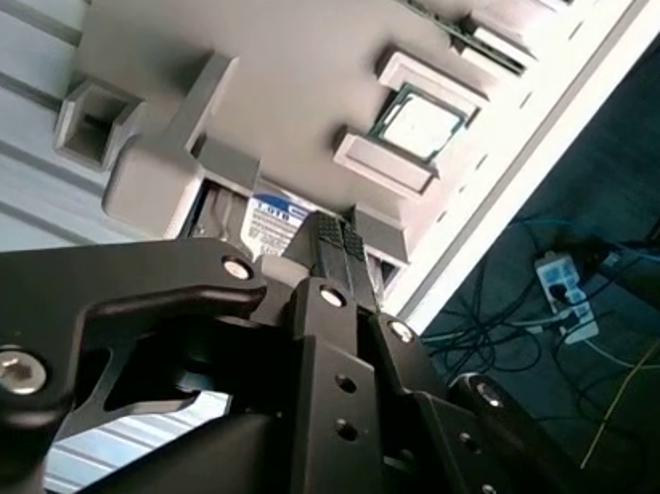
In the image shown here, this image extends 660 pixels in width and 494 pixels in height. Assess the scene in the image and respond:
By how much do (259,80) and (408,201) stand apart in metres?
0.108

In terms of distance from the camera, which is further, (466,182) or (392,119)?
(466,182)

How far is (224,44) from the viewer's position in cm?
32.9

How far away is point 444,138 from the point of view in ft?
1.133

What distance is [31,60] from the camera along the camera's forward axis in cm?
33.8

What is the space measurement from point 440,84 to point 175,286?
0.848 feet

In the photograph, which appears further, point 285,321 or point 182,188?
point 182,188

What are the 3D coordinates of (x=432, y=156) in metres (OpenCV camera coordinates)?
(0.055, -0.049, 0.354)

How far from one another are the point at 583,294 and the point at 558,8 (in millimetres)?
1150

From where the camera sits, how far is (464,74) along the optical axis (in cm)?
33.5

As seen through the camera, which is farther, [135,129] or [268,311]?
[135,129]

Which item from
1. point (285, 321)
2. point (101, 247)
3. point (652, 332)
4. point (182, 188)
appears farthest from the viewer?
point (652, 332)

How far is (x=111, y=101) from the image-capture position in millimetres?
335

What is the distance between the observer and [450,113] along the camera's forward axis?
33.5 centimetres

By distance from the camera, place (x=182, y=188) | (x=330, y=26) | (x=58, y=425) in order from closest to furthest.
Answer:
(x=58, y=425), (x=182, y=188), (x=330, y=26)

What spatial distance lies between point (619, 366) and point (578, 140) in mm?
577

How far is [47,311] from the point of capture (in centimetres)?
7.9

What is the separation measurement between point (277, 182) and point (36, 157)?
0.469 feet

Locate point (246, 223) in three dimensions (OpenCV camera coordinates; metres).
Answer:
(-0.041, -0.011, 0.313)

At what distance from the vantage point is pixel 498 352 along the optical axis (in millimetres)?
1463

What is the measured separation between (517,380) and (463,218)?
1.217 metres

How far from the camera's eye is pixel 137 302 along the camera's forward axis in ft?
0.300

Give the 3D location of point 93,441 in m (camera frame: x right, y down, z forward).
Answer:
(-0.189, 0.156, 0.486)
